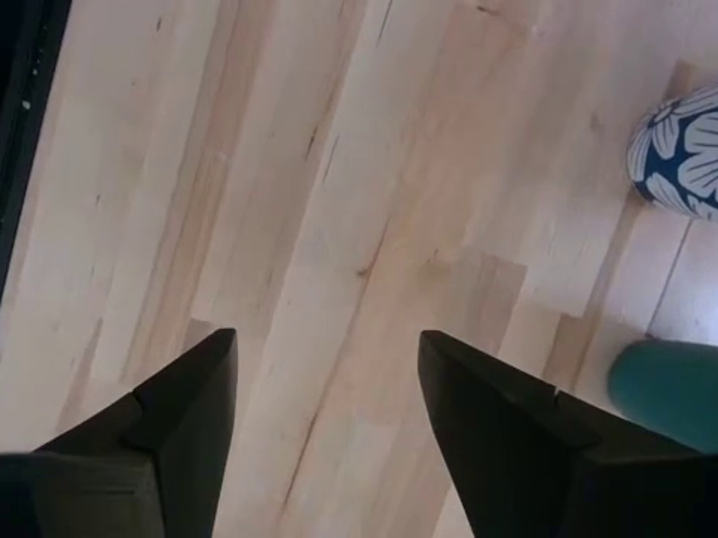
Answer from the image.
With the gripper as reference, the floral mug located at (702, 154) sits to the right.
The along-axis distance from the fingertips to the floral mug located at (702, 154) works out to 5.2 in.
